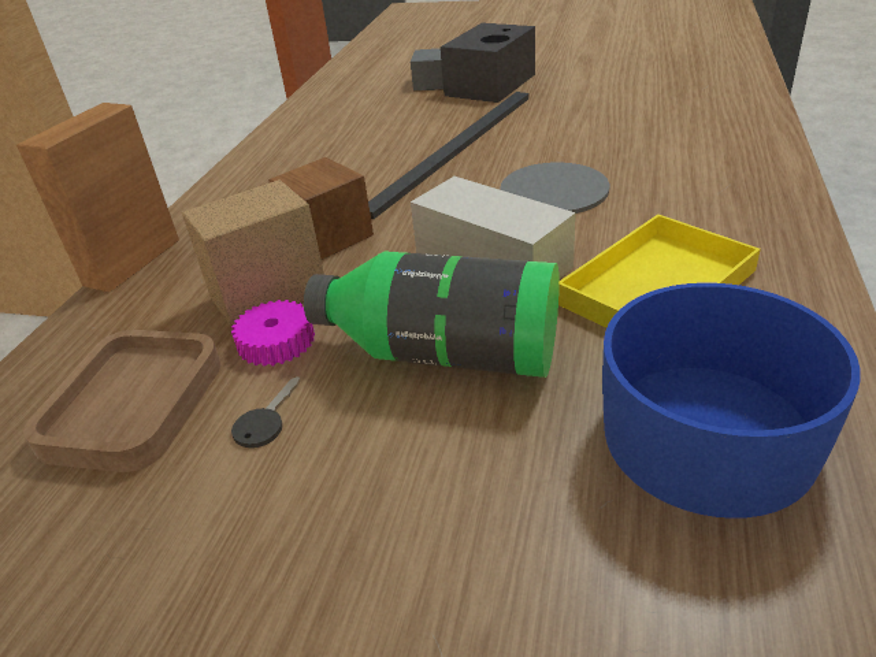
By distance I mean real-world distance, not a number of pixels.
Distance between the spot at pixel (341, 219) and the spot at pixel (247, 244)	9.7 cm
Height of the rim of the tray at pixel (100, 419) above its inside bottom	0.9 cm
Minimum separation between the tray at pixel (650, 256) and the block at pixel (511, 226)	1.5 cm
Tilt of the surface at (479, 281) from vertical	71 degrees
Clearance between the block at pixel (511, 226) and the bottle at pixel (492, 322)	2.9 cm
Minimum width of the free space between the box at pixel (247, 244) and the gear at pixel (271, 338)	0.4 cm
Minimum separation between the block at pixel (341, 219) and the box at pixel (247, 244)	1.1 cm
